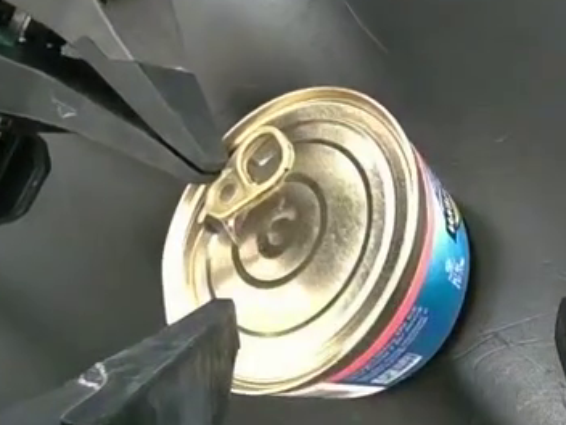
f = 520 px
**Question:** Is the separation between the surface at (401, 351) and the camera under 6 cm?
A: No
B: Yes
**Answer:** A

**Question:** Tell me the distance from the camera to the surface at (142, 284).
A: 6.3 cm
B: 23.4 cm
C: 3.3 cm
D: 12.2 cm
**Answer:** B

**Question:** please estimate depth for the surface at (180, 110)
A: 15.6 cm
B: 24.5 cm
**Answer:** A

